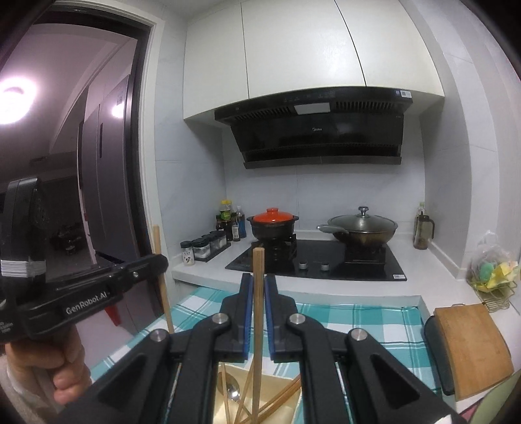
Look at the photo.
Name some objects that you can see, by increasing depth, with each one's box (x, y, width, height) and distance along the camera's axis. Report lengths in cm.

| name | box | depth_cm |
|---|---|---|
| metal spoon | [217, 372, 34, 45] | 26.2 |
| glass pitcher | [413, 212, 22, 38] | 75.5 |
| black range hood | [215, 87, 198, 82] | 78.1 |
| black gas stove | [226, 235, 181, 46] | 81.4 |
| black pot with orange lid | [246, 208, 53, 33] | 86.4 |
| seasoning jar | [191, 237, 20, 22] | 92.0 |
| seasoning jar | [207, 232, 14, 21] | 100.6 |
| seasoning jar | [210, 230, 17, 19] | 107.0 |

